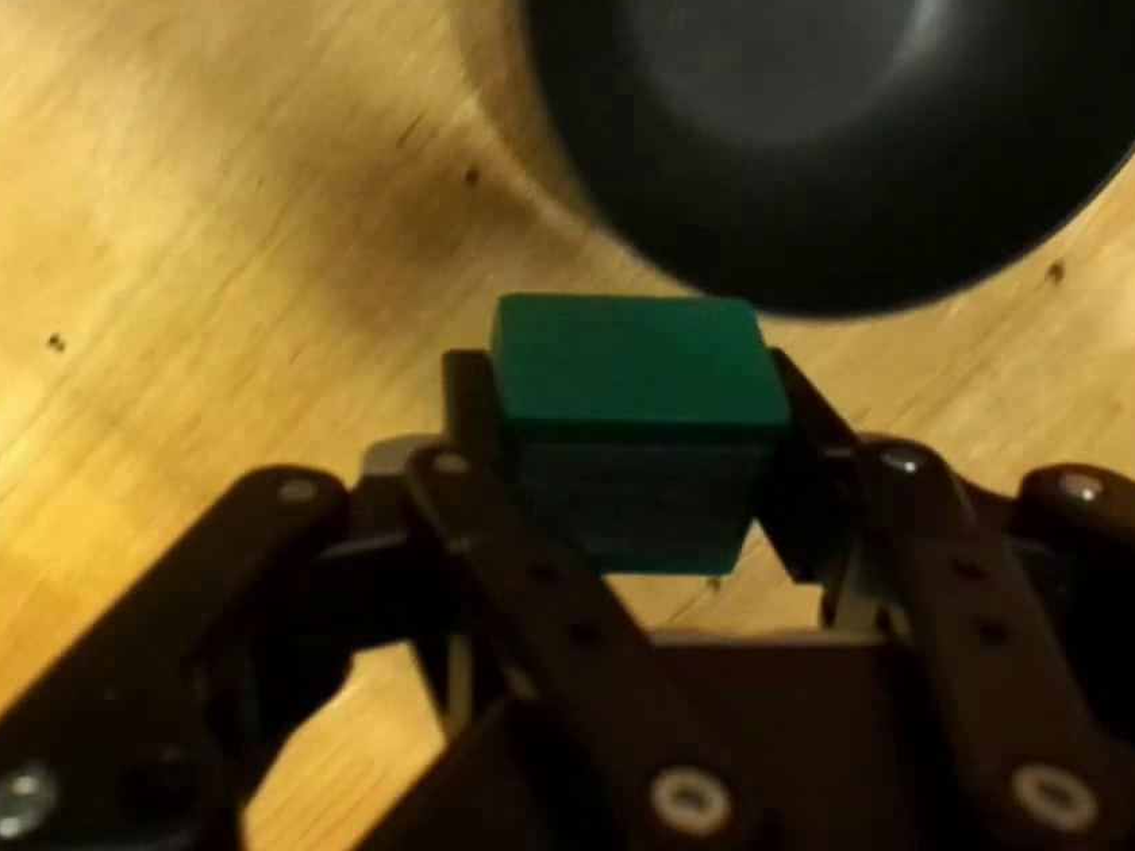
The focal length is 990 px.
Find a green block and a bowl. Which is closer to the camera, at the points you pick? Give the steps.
Green block: pixel (641, 358), depth ≈ 14.9 cm
Bowl: pixel (870, 204), depth ≈ 33.8 cm
Comparison: 14.9 < 33.8
Closer to the camera: green block
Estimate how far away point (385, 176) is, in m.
0.352
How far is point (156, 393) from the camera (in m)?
0.370
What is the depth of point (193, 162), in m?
0.348
